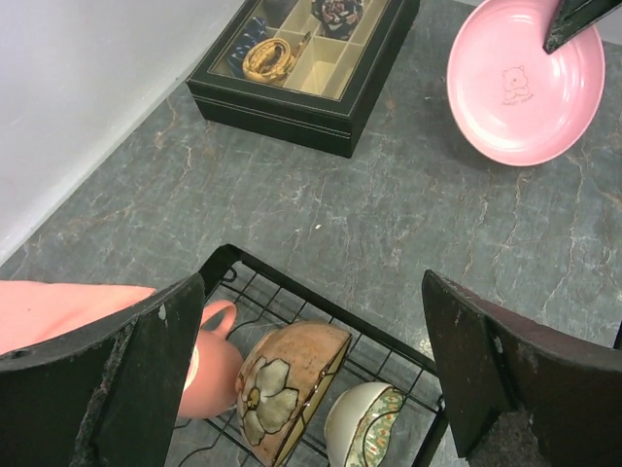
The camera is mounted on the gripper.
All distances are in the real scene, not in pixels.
The segment joining point (277,58) and point (571,84) has a length of 38.3cm.
The segment joining point (550,162) and point (146,194) has a length of 56.2cm.
The segment joining point (14,148) and point (160,116) has a length of 20.3cm.
Along the camera's viewing axis, point (571,84) is 45.8cm out.
The distance from the camera to point (160,116) comes out to 61.2cm.
Looking through the camera, point (14,148) is about 49.3cm away.
